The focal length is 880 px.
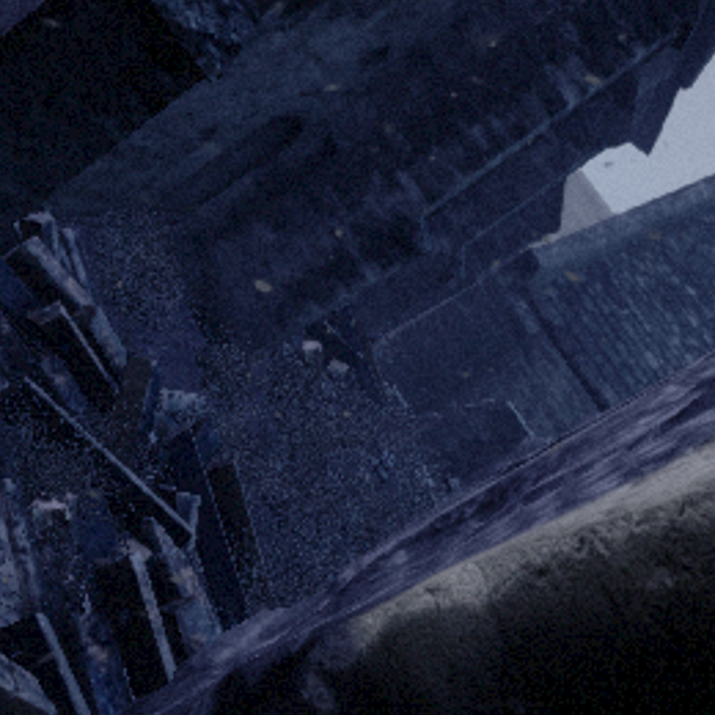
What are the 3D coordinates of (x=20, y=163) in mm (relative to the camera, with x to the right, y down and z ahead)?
(-1322, -760, 3228)

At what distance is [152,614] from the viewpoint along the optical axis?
398 centimetres

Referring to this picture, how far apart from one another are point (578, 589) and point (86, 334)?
4359 mm

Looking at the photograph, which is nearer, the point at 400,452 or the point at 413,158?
the point at 413,158

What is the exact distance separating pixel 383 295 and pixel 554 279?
4914mm

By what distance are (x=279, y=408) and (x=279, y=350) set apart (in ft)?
2.28

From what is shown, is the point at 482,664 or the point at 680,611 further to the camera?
the point at 482,664

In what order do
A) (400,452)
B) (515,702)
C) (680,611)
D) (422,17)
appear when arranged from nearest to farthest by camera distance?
(680,611), (515,702), (422,17), (400,452)

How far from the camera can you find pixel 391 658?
4.83 feet

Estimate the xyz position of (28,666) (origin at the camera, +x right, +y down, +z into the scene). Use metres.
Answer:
(-1.27, 1.16, 3.40)

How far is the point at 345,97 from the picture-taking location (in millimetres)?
7894

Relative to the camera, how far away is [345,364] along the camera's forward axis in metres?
11.2

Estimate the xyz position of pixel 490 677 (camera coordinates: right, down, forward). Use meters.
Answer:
(0.18, 0.45, 1.38)

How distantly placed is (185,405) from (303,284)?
6.53ft

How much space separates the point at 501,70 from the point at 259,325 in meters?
3.17

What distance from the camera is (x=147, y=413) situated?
4879 mm

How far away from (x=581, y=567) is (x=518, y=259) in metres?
14.7

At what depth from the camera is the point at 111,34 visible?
3.02 meters

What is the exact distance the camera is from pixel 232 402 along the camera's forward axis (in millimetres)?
7556

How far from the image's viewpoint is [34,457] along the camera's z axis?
4.15 meters

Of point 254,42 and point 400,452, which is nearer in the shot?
point 254,42

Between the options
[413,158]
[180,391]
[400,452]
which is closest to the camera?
[180,391]

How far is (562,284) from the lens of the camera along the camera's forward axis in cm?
1624
